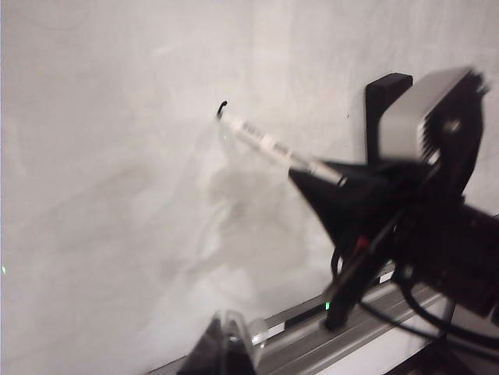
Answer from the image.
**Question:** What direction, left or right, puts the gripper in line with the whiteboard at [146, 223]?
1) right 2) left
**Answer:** 2) left

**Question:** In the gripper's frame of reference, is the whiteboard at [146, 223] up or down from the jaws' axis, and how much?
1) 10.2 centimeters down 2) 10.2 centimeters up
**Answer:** 1) 10.2 centimeters down

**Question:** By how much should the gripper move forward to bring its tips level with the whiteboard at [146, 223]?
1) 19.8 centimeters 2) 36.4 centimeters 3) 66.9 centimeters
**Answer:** 1) 19.8 centimeters

